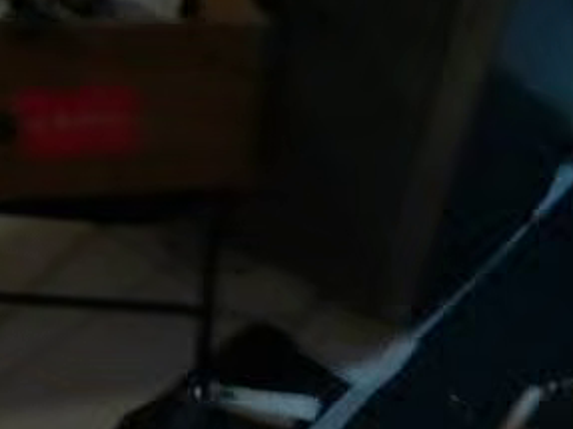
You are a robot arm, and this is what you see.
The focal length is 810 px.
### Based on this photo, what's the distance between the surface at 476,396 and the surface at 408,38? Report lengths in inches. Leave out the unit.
18.7

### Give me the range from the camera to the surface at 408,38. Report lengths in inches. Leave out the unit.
35.5

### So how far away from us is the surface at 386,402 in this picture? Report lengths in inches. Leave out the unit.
40.8

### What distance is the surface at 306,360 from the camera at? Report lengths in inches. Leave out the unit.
42.5

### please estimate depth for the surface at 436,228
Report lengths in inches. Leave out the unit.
39.1

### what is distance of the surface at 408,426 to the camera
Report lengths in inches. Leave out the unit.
39.7

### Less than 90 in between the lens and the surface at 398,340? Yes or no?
yes

